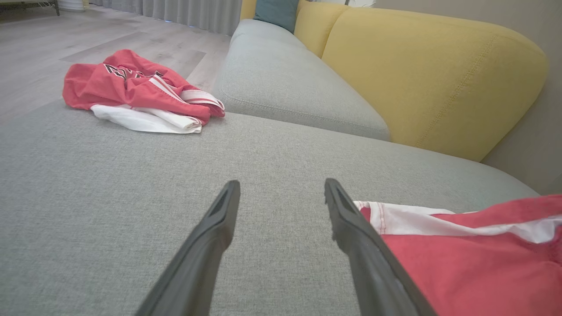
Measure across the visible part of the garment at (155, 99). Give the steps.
Actual span ≈ 20.9 cm
Opposite edges: (70, 67), (208, 119)
Apparent span = √((208 − 70)² + (119 − 67)²) = 147 px
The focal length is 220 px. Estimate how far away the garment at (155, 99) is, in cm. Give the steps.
Distance = focal length × actual span / apparent span = 220 × 20.9 / 147 = 31.3 cm
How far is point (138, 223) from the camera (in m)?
0.17
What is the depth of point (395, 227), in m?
0.22
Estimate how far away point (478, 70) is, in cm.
51.4
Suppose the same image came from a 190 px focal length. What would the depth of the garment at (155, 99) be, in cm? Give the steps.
Distance = focal length × actual span / apparent span = 190 × 20.9 / 147 = 27.0 cm
